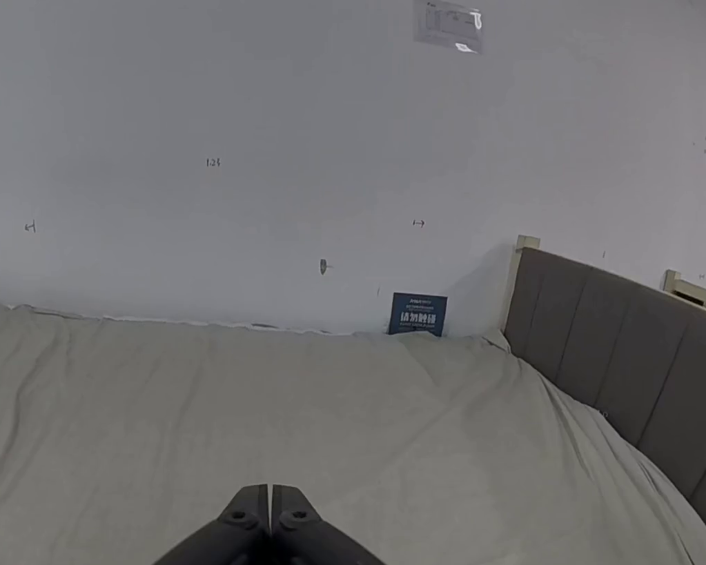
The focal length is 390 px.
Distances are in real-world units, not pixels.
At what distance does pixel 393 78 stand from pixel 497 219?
52.7 cm

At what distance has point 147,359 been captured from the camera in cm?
76.6

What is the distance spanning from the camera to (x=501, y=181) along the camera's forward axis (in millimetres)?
1176

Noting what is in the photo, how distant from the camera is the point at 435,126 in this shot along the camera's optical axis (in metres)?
1.113

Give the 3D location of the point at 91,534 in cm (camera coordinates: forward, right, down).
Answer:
(30.6, -28.3, 28.3)

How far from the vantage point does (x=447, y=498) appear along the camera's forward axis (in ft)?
1.565

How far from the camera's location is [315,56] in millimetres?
1022

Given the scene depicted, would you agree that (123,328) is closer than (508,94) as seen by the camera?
Yes

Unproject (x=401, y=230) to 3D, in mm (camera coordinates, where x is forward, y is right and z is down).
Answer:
(1166, 146, -154)

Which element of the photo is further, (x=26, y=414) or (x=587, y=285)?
(x=587, y=285)

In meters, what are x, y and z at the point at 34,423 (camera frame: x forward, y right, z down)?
(0.450, -0.498, 0.219)

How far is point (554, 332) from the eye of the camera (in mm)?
899

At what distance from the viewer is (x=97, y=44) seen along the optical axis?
900mm

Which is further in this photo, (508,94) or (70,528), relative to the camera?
(508,94)

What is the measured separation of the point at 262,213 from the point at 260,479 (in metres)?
0.794

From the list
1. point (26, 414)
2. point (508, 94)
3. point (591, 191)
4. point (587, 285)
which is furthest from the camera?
point (591, 191)

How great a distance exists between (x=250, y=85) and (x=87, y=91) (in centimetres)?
51.6

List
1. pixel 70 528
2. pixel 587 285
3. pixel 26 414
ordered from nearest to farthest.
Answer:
pixel 70 528
pixel 26 414
pixel 587 285

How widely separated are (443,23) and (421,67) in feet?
0.599

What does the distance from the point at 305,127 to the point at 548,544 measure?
108.9 centimetres

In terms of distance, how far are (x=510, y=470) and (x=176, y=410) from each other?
0.559 meters

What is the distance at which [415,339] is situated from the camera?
44.73 inches

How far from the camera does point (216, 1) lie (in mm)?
935
